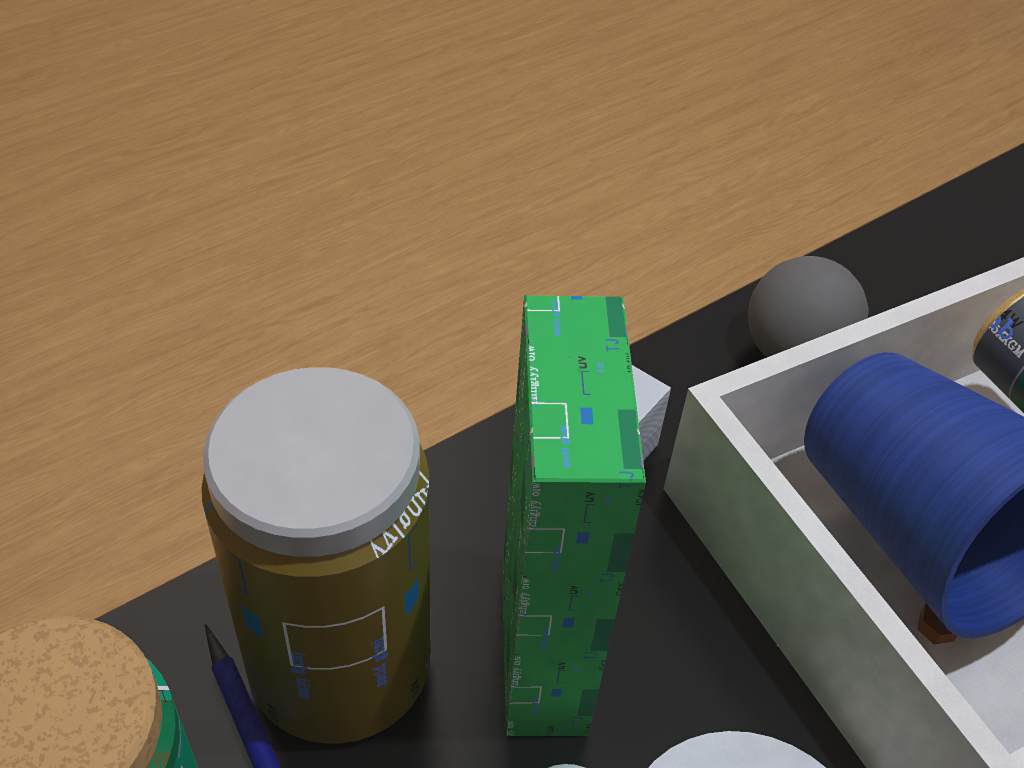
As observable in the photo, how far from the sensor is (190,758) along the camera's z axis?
40.7 cm

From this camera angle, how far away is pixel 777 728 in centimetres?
49.8

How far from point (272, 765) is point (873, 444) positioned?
10.78 inches

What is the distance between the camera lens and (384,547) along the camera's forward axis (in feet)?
1.277

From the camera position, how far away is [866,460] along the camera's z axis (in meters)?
0.491

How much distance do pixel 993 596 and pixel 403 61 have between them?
1.713m

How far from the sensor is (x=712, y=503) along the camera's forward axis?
0.535 m

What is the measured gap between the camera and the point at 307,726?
468 mm

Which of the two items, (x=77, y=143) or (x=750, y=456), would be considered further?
(x=77, y=143)

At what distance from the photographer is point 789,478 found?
0.580 m

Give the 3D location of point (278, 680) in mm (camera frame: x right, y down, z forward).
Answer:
(-87, 111, 445)

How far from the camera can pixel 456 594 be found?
0.532 meters

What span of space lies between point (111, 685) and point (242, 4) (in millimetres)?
1958

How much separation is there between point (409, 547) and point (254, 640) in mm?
75

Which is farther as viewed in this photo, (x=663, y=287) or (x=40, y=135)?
(x=40, y=135)

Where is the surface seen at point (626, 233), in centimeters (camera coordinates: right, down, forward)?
(17.1, -22.5, 178.4)

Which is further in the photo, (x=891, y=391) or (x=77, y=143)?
(x=77, y=143)
